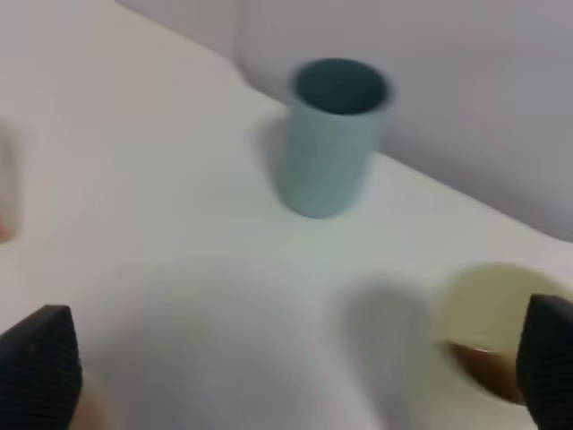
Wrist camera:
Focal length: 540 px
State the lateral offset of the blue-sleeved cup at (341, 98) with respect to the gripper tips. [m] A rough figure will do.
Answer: 0.05 to the right
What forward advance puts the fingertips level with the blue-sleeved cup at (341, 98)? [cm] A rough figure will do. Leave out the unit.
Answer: 30
